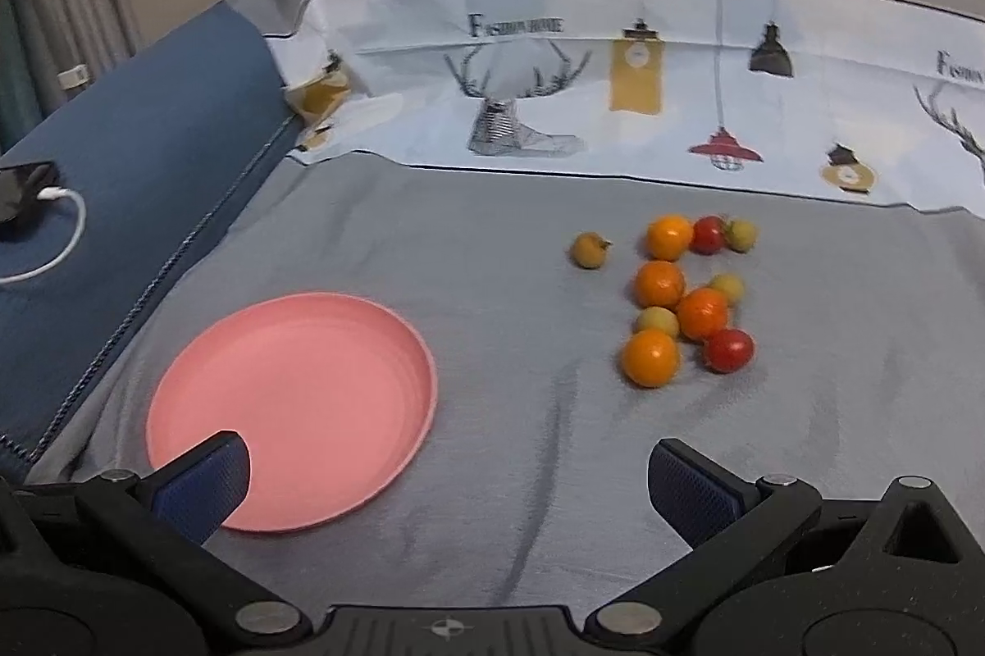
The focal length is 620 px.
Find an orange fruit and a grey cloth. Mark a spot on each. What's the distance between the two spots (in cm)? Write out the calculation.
Orange fruit: at (649, 359), depth ≈ 37.7 cm
Grey cloth: at (946, 348), depth ≈ 36.0 cm
Difference in the image plane ≈ 25.7 cm
Depth difference = 37.7 - 36.0 = 1.7 cm
Straight-line distance = √(difference in the image plane² + depth difference²) = √(25.7² + 1.7²) = 25.8 cm
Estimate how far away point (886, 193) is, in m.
0.50
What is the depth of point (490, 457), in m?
0.36
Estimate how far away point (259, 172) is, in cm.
63.3
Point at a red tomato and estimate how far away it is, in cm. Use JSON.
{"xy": [731, 348], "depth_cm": 37.8}
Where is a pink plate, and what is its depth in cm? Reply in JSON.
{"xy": [326, 384], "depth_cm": 41.4}
